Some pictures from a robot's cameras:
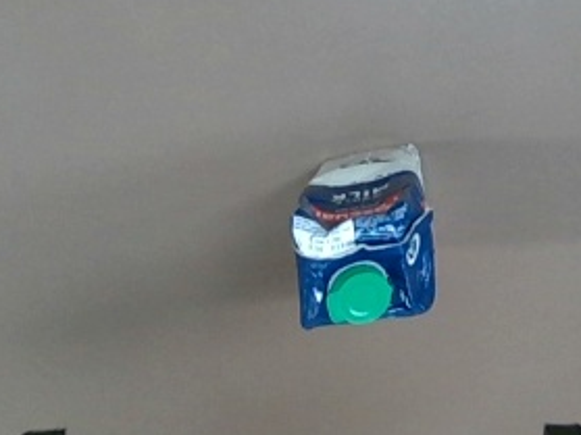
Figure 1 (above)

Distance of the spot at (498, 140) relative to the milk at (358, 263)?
The distance separating the milk at (358, 263) and the spot at (498, 140) is roughly 225 mm.

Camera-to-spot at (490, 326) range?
The depth at the spot at (490, 326) is 627 mm.

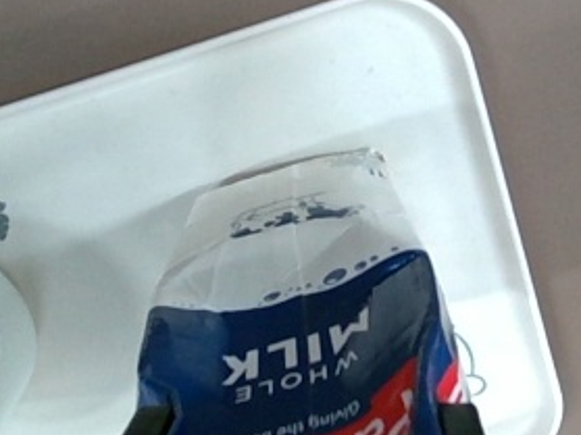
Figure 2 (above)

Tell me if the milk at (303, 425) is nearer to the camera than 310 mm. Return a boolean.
True

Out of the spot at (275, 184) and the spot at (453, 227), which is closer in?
Comparing the spot at (275, 184) and the spot at (453, 227), the smaller distance from the camera belongs to the spot at (275, 184).

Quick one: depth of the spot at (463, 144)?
Measured from the camera, the spot at (463, 144) is 300 mm away.

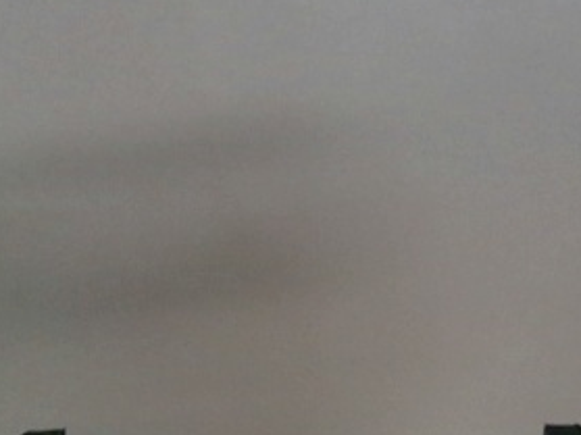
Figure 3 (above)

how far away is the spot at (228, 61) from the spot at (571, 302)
The actual distance between the spot at (571, 302) and the spot at (228, 61) is close to 320 mm.

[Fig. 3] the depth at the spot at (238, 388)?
The spot at (238, 388) sits 653 mm from the camera.

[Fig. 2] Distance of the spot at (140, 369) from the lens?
As far as I can tell, the spot at (140, 369) is 169 mm from the camera.

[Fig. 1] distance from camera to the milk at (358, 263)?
Relative to the camera, the milk at (358, 263) sits at a depth of 420 mm.

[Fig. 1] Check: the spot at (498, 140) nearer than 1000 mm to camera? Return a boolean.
True

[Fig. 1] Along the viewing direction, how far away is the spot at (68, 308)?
Measured from the camera, the spot at (68, 308) is 669 mm away.

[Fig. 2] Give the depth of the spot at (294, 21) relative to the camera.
From the lens, the spot at (294, 21) is about 285 mm away.

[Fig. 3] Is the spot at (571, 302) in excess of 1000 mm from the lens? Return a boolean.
False

